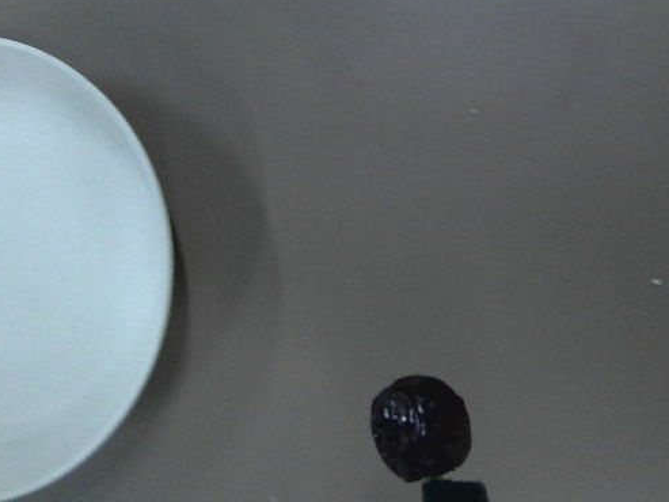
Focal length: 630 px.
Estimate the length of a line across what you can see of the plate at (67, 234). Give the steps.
Real size ≈ 16.4 cm
Edge pixels: (67, 67), (67, 471)
Size in pixels = 471 − 67 = 404 px
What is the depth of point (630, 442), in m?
0.253
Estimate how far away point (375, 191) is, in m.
0.275
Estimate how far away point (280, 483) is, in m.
0.271
